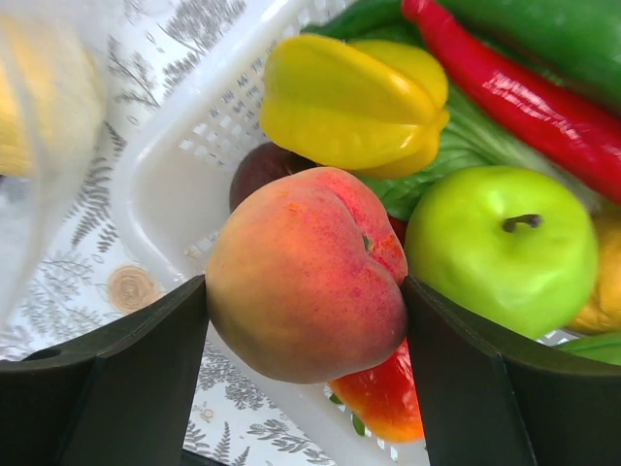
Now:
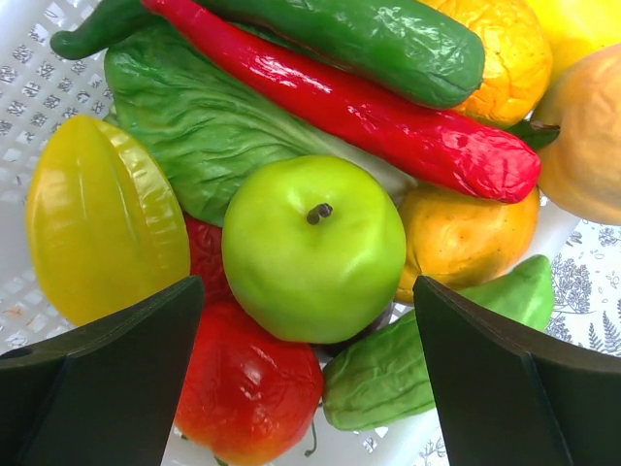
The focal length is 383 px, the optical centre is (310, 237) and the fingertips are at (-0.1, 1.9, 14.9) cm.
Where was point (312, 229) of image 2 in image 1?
[509, 237]
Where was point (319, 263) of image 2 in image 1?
[514, 270]
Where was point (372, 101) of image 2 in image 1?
[589, 122]
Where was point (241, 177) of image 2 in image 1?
[425, 173]
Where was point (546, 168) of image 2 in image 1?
out of view
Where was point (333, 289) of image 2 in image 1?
[525, 298]
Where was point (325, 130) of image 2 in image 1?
[529, 144]
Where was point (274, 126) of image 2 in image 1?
[471, 132]
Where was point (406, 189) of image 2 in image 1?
[592, 213]
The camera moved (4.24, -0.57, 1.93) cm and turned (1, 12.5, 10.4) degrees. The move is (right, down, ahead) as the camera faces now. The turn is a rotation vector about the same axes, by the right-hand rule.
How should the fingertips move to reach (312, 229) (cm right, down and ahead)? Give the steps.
Same point in image 1: (509, 237)
Lens distortion: small
Corrected for the turn = (509, 237) rotated by (-1, -12.5, -10.4) degrees = (410, 218)
Shift in x = 410 − 312 = 98 px
Pixels from centre = 410 − 310 = 100 px
Depth = (focal length × move right − pixels from centre × move ahead) / shift = (383 × 4.24 − 100 × 1.93) / 98 = (1623.92 − 193) / 98 = 1430.92 / 98 = 14.6 cm
Right of the camera = (x − centre x) × depth / focal length = (312 − 310) × 14.6 / 383 = 0.1 cm
Down from the camera = (y − centre y) × depth / focal length = (229 − 237) × 14.6 / 383 = -0.3 cm
Offset = (right, down, depth) − fingertips = (0.1, -0.3, 14.6) − (-0.1, 1.9, 14.9) = (0.2, -2.2, -0.3) cm
Is that point where the fingertips would close? maybe
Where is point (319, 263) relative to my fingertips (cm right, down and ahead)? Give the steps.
Same point in image 1: (514, 270)
Lens distortion: small
Corrected for the turn = (514, 270) rotated by (-1, -12.5, -10.4) degrees = (420, 247)
Shift in x = 420 − 319 = 101 px
Pixels from centre = 420 − 310 = 110 px
Depth = (focal length × move right − pixels from centre × move ahead) / shift = (383 × 4.24 − 110 × 1.93) / 101 = (1623.92 − 212.3) / 101 = 1411.62 / 101 = 14.0 cm
Right of the camera = (x − centre x) × depth / focal length = (319 − 310) × 14.0 / 383 = 0.3 cm
Down from the camera = (y − centre y) × depth / focal length = (263 − 237) × 14.0 / 383 = 1.0 cm
Offset = (right, down, depth) − fingertips = (0.3, 1.0, 14.0) − (-0.1, 1.9, 14.9) = (0.4, -0.9, -0.9) cm
Is that point where the fingertips would close? maybe
